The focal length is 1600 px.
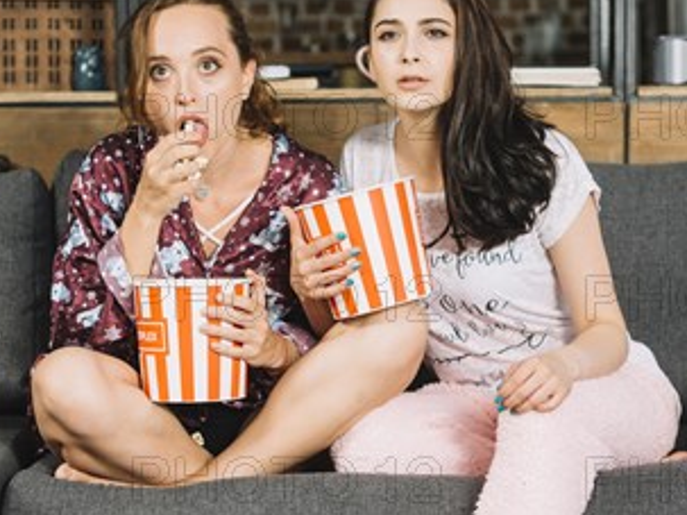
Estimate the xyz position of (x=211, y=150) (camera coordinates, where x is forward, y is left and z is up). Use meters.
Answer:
(2.23, 0.18, 0.15)

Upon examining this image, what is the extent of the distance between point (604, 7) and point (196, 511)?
4.71 ft

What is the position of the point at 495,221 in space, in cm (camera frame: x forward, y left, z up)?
(216, -20, 5)

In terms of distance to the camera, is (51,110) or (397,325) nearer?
(397,325)

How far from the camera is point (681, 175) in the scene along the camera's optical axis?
2.56 metres

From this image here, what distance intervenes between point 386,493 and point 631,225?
76 cm

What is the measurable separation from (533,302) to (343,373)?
12.8 inches

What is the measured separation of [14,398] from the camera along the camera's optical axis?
249 centimetres

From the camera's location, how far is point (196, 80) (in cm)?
217

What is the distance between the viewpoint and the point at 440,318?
2.24 m

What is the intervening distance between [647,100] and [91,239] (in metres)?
1.09

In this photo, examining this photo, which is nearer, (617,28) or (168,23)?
(168,23)

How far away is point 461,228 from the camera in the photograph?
218cm

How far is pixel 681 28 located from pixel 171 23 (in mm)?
2444

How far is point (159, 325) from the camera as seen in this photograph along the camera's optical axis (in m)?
1.89

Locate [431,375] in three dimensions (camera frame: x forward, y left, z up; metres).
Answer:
(2.43, -0.13, -0.18)

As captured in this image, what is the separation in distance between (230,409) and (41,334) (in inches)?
17.8

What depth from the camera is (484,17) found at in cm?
219

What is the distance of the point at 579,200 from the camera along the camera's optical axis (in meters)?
2.19

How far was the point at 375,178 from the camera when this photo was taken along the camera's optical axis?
7.45 feet
